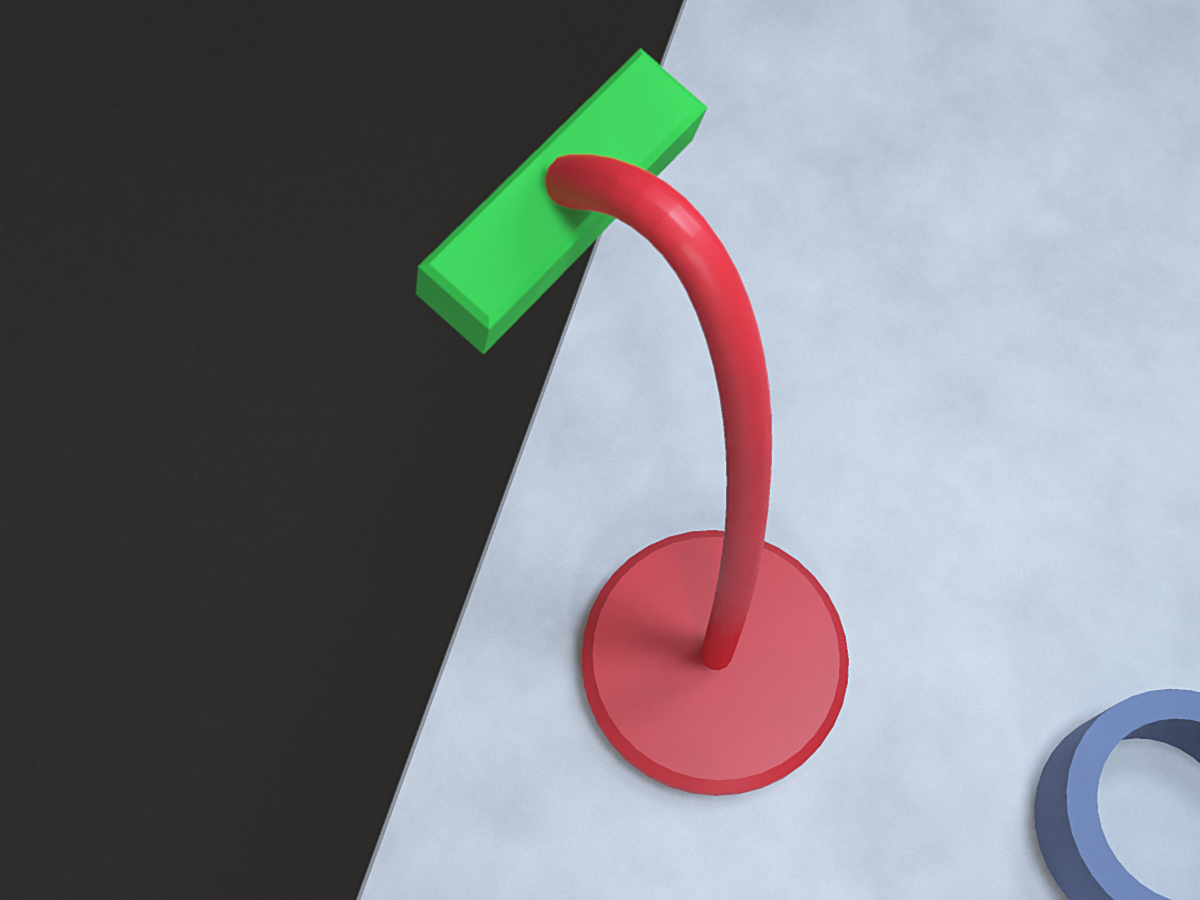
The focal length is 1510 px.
is point 794,586 behind point 711,116 depth-wise
a) Yes
b) No
b
What depth would a depth sensor at the camera report for point 646,136?
a) 346.8 centimetres
b) 83.5 centimetres
c) 170.2 centimetres
d) 41.0 centimetres
d
Now determine: point 545,10 or point 1123,749, which is farther from the camera?
a) point 1123,749
b) point 545,10
b
What's the z-distance of point 893,572 from the camera?
a) 71.2 centimetres
b) 21.5 centimetres
c) 39.1 centimetres
a
From where this photo was taken, how far away is point 975,426?
a) 73.9 centimetres
b) 114.8 centimetres
a
